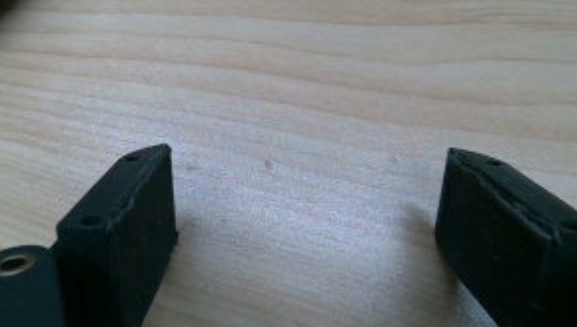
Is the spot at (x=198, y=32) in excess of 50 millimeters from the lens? yes
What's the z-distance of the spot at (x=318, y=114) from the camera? 122 millimeters
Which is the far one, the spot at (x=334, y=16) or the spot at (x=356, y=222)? the spot at (x=334, y=16)
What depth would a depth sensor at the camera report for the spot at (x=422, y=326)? 96 millimeters
